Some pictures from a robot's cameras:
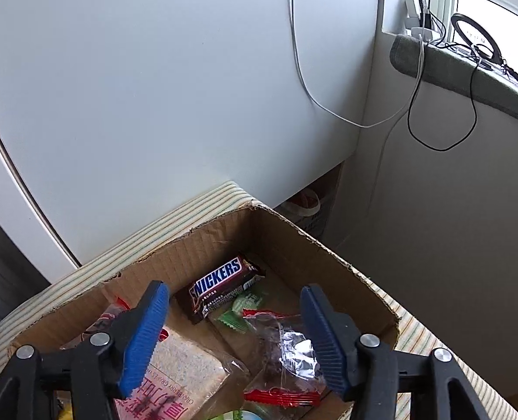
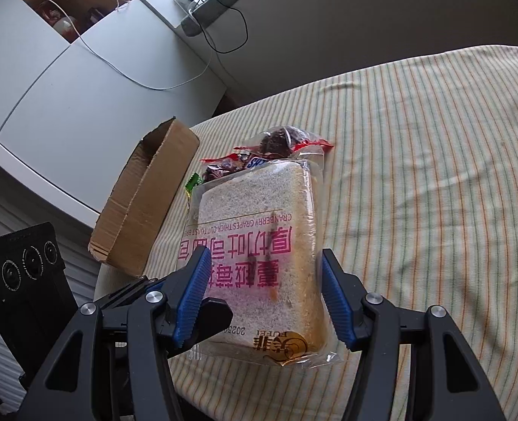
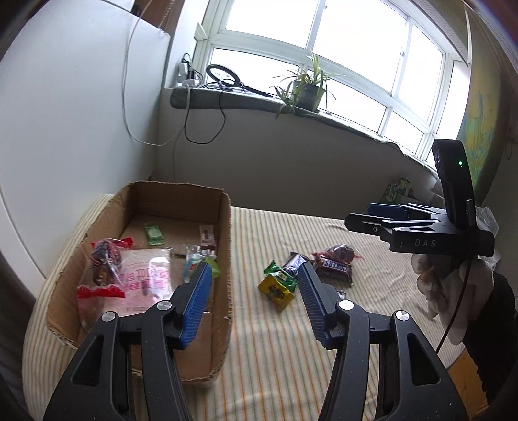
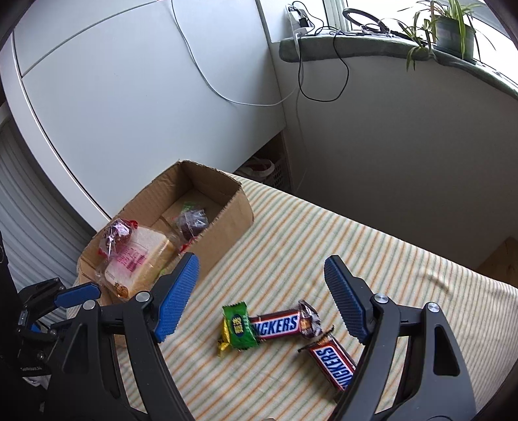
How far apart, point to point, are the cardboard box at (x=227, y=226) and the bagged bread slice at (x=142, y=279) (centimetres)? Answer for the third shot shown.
12.1
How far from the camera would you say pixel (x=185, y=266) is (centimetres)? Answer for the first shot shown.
22.2
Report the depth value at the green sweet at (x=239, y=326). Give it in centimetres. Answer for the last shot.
16.7
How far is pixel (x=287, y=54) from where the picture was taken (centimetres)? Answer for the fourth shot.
45.3
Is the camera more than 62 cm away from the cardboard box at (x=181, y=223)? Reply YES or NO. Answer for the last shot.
NO
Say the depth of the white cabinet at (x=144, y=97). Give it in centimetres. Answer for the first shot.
21.9
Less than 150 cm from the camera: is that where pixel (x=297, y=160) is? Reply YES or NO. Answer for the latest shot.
YES
